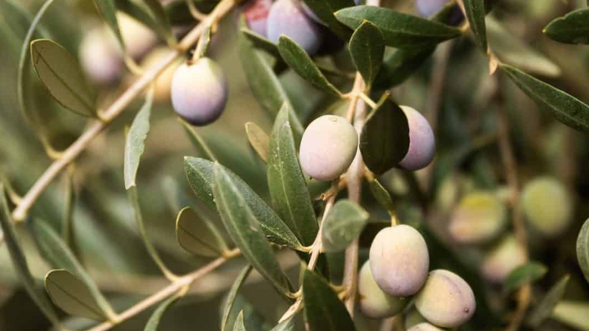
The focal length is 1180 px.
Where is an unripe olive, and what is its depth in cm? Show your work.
Pixel: (399, 260)
Edge pixels: (396, 225), (403, 295)
Size in the image = sqrt((403 - 396)^2 + (295 - 225)^2) = 70 px
Physical size ≈ 1.8 cm
Depth = focal length * physical size / size in the image = 1180 * 1.8 / 70 = 30.3 cm
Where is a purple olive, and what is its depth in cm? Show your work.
Pixel: (199, 91)
Edge pixels: (196, 125), (202, 57)
Size in the image = sqrt((202 - 196)^2 + (125 - 57)^2) = 68 px
Physical size ≈ 2.0 cm
Depth = focal length * physical size / size in the image = 1180 * 2.0 / 68 = 34.7 cm
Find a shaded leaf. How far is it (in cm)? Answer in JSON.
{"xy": [331, 328], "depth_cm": 28.9}
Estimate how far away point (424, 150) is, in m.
0.313
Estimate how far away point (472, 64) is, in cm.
49.7
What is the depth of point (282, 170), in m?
0.308
